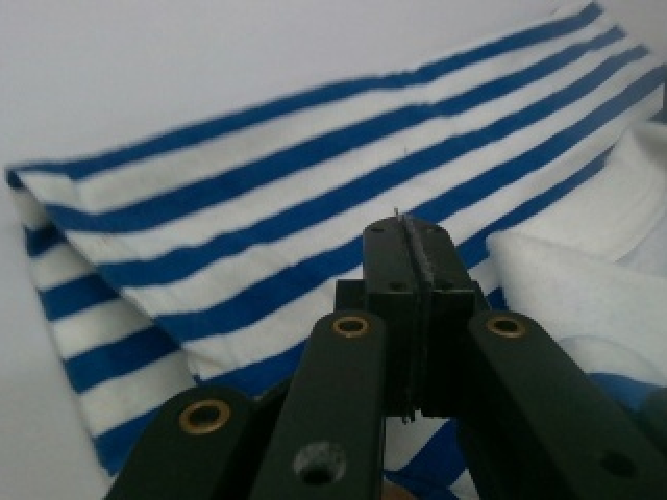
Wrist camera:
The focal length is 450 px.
Tell me: point (522, 371) or point (338, 69), which is nearer the camera? Tell me briefly.

Point (522, 371), I think.

From the camera, how far is point (174, 267)? Tell me briefly.

Estimated at 0.120 meters.

For this photo, is point (80, 451) or point (597, 196) closer to the camera? Tell me briefly.

That's point (80, 451).

how far away is point (355, 192) from point (597, 196)
Tell me briefly.

It's about 0.101 meters.

Camera-to-point (580, 211) range? Tell me briefly.

It's about 0.169 meters away.

